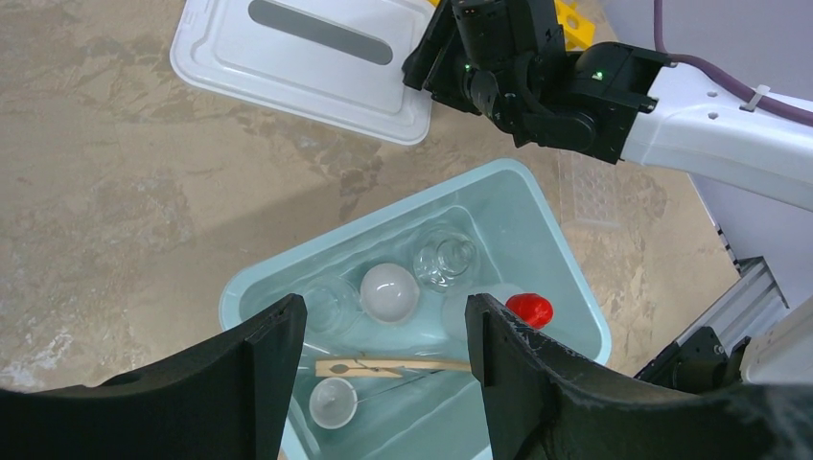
Along the gripper's pointing direction, how far is the fingertip plane from the white bowl at column 390, row 291? No need to be exact.
=> 17 centimetres.
left or right to line up w/ the white bowl at column 390, row 291?
=> Left.
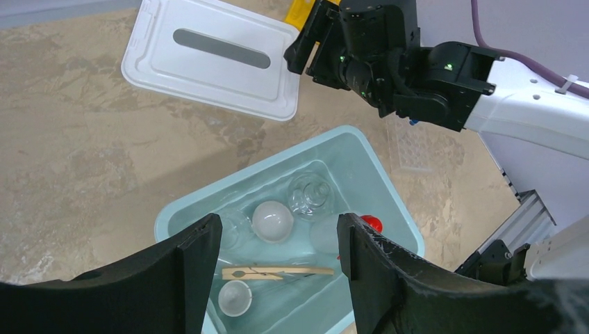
Along the gripper's pointing direction, how far is the fingertip plane from the teal tub at column 303, row 305? No need to be exact.
=> 7 centimetres.
left or right to line up w/ the white bowl at column 273, row 219?
=> Left.
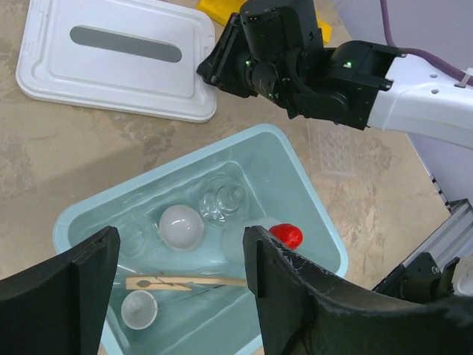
Along the gripper's pointing direction, how far is the fingertip plane from the teal tub at column 209, row 324? No need to be exact.
=> 6 centimetres.
left or right to line up w/ the teal tub at column 209, row 324?
=> Right.
